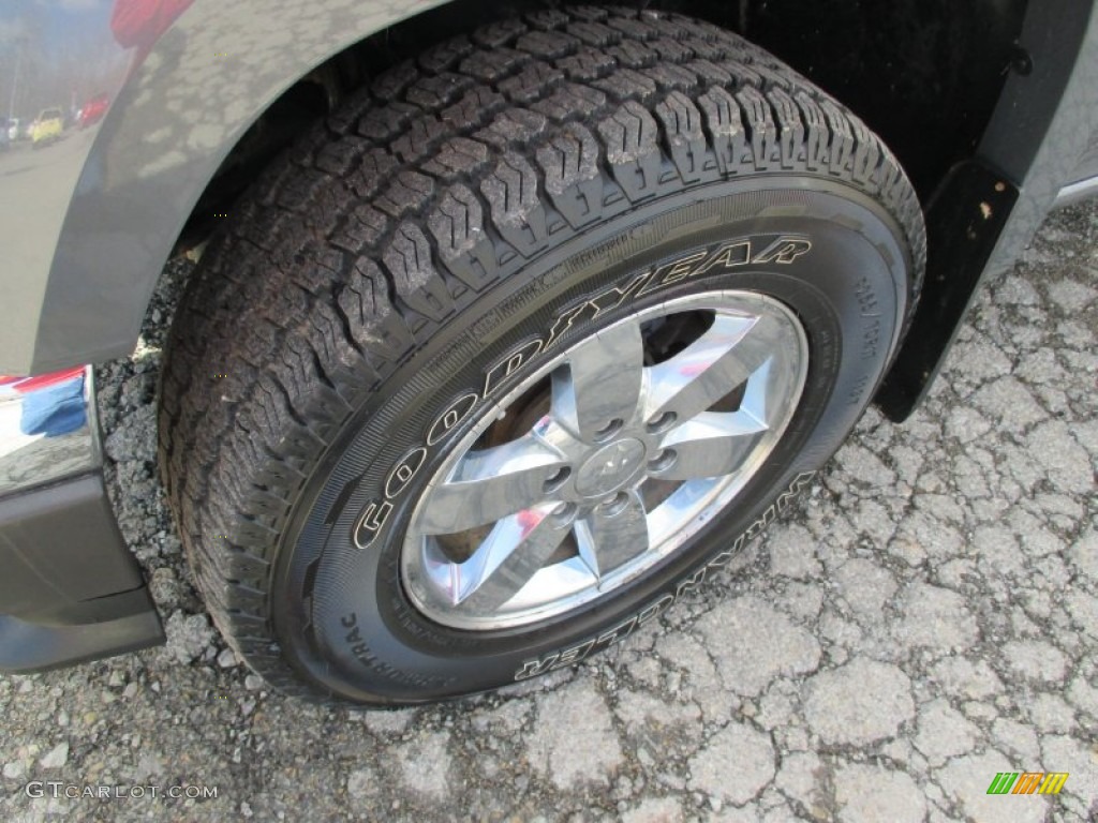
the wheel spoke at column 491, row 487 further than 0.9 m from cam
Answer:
yes
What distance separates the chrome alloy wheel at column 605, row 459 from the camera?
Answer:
1.35 m
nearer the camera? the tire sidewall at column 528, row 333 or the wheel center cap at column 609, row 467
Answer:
the tire sidewall
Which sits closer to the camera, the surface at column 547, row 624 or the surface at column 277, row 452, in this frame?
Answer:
the surface at column 277, row 452
